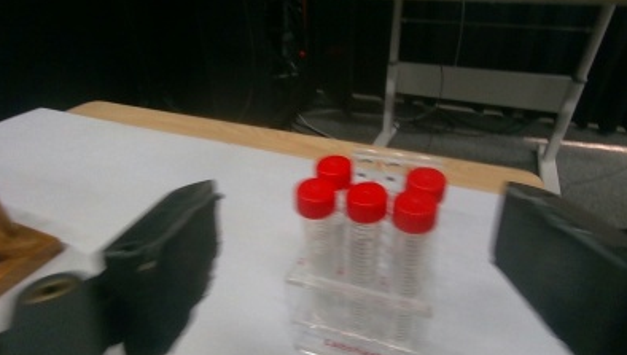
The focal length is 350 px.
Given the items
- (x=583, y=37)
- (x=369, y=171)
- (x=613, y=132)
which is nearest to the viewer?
(x=369, y=171)

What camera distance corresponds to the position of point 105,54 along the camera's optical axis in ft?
4.759

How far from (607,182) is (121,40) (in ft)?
7.019

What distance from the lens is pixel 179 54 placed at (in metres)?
1.551

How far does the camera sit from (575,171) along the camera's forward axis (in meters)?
1.513

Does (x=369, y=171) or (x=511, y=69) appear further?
(x=511, y=69)

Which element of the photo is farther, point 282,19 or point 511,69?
point 282,19

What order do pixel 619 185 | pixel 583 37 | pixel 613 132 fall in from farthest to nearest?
pixel 613 132
pixel 583 37
pixel 619 185

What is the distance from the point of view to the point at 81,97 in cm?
138.9

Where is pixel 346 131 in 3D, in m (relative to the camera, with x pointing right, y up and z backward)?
(0.181, 0.254, -1.910)

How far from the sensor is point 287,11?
79.01 inches

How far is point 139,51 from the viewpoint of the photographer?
147.3cm

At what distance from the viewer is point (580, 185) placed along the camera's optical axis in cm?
142.5

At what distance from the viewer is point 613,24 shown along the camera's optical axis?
154.5 cm

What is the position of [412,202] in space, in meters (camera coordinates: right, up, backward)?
(0.046, -0.012, -0.157)

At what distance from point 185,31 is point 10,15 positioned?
56.3cm

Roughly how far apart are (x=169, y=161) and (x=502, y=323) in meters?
0.399

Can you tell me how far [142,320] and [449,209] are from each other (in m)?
0.330

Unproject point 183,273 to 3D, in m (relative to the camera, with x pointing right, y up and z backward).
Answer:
(-0.026, -0.019, -0.069)

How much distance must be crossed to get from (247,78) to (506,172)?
1326 millimetres

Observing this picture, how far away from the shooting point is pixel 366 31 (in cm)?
204.1

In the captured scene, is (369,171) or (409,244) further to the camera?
(369,171)

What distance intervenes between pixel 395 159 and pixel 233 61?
1390 millimetres
